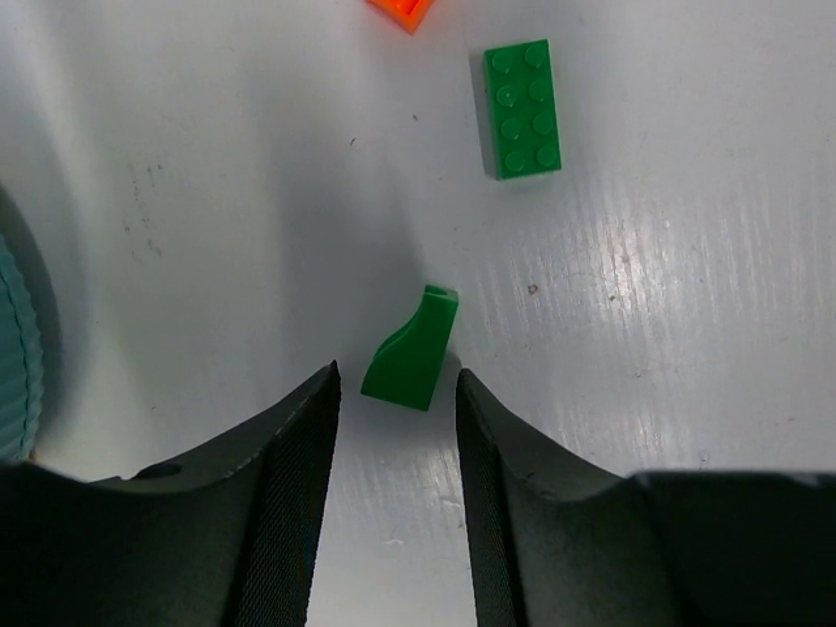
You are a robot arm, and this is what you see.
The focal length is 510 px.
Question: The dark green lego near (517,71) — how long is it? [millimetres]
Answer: 31 millimetres

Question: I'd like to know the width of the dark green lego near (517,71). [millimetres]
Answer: 16 millimetres

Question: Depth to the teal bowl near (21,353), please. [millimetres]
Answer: 130 millimetres

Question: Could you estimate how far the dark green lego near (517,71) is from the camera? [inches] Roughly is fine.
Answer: 5 inches

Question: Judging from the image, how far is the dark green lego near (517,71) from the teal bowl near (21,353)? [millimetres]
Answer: 145 millimetres

